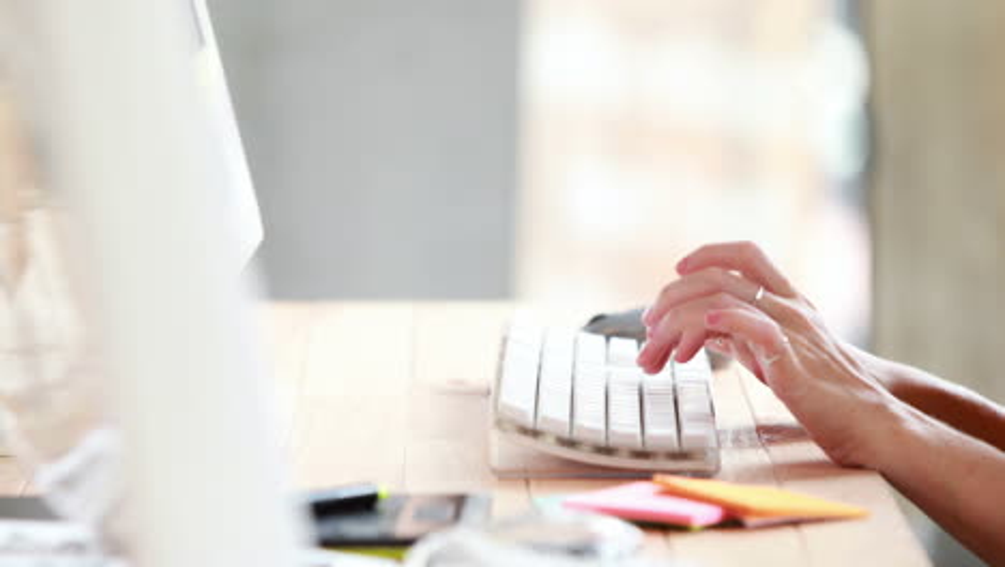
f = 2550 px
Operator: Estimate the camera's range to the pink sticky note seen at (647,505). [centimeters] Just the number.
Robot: 158.0
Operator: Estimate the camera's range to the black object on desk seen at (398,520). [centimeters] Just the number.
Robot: 153.9
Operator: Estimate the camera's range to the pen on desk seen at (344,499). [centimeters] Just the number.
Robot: 156.3
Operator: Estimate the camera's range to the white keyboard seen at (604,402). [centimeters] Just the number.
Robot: 172.9
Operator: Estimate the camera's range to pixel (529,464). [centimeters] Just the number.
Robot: 169.0
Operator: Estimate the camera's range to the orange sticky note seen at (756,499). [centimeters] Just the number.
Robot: 159.4
